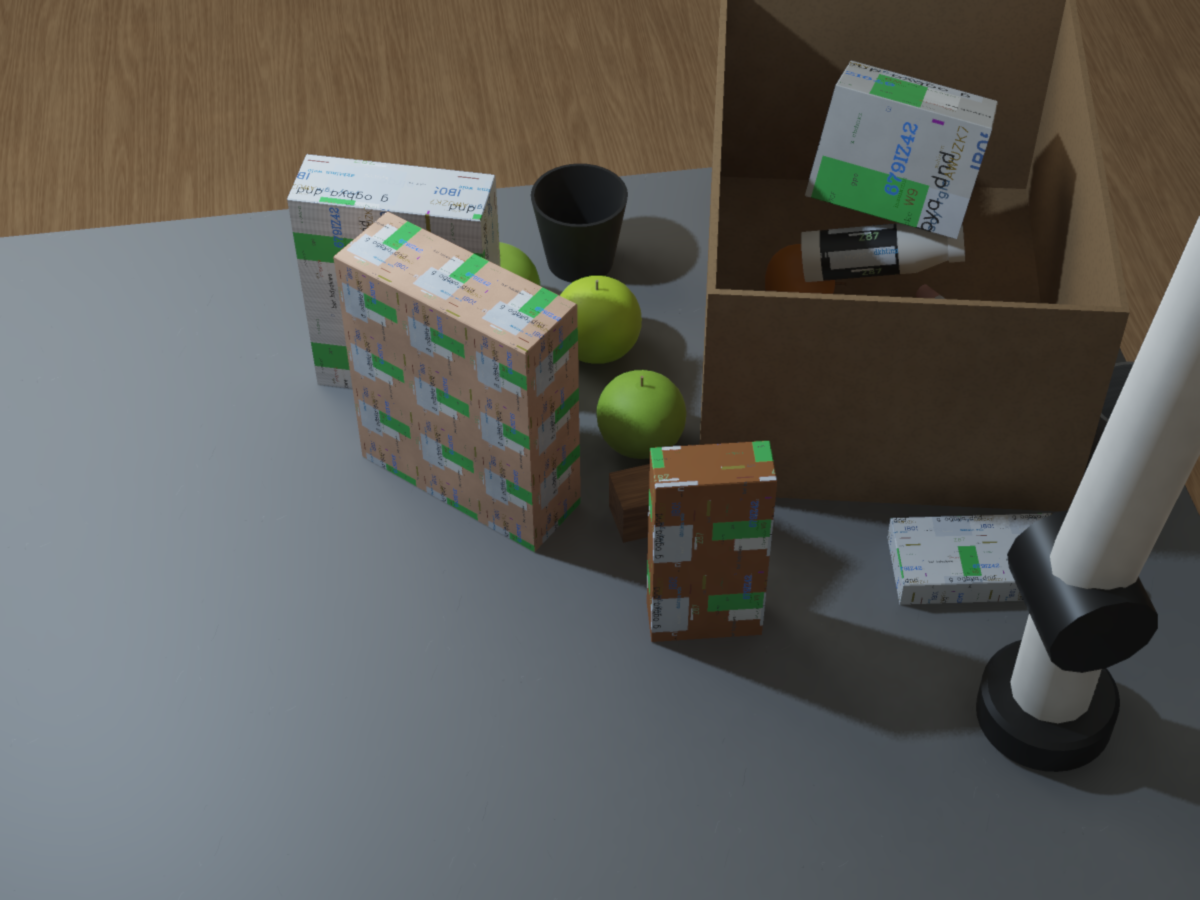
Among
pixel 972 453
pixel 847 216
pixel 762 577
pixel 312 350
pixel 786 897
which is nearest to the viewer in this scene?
pixel 786 897

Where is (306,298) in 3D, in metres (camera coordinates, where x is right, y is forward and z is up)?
(-0.238, 1.527, 0.123)

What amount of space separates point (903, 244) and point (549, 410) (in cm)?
35.7

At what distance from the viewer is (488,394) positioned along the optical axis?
137.6 cm

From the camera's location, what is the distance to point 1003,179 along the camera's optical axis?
176.0 cm

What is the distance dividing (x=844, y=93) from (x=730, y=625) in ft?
1.44

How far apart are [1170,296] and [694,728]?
0.49 meters

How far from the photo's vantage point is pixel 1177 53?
2981 mm

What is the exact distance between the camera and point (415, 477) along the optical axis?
1516mm

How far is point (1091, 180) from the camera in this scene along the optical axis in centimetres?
147.0

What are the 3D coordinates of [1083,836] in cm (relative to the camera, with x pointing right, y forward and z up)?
(33.5, 130.7, -26.8)

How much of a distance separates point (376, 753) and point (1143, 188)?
1804 millimetres

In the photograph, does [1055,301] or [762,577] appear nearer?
[762,577]

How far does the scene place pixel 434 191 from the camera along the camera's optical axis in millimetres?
1455

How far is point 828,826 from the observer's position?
1313mm

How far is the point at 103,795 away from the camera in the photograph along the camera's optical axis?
1.33 meters

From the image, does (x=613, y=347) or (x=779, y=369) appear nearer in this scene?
(x=779, y=369)

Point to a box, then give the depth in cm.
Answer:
(463, 378), 138.2 cm
